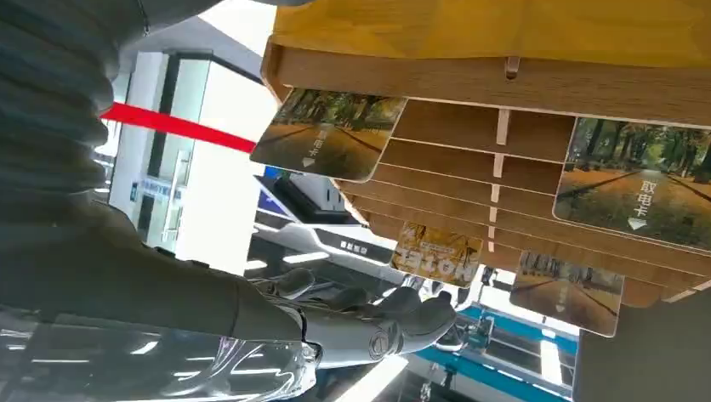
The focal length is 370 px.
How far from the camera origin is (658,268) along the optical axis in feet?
0.63

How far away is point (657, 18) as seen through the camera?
10.6cm

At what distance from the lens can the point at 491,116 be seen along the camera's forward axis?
0.503 ft

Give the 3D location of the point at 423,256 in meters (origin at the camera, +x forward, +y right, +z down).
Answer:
(0.247, 0.046, 0.037)

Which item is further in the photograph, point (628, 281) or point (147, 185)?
point (147, 185)

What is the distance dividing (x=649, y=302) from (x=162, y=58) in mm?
4189

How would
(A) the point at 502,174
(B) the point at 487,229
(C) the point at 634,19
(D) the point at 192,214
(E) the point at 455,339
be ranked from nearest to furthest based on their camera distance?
1. (C) the point at 634,19
2. (A) the point at 502,174
3. (B) the point at 487,229
4. (E) the point at 455,339
5. (D) the point at 192,214

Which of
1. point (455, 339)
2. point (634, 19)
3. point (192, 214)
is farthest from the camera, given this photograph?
point (192, 214)

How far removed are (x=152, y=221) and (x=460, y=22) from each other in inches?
151.84

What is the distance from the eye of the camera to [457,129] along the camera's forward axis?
0.16 metres

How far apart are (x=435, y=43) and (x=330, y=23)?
1.82 inches

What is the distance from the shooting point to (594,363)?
23.5 centimetres

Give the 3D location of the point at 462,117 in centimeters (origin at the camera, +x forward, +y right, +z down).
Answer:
(15.7, 4.6, -3.6)

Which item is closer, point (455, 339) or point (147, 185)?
point (455, 339)

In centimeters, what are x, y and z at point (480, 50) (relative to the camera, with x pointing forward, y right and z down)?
(12.6, 4.3, -5.1)

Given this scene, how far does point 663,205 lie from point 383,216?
0.18 metres

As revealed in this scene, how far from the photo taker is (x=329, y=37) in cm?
15.2

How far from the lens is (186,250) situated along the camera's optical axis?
3343 millimetres

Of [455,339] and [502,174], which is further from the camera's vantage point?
[455,339]

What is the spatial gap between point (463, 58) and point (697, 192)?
8.9 centimetres

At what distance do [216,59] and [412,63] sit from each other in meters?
3.57

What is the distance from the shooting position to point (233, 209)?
148.56 inches

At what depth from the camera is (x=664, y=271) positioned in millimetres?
190
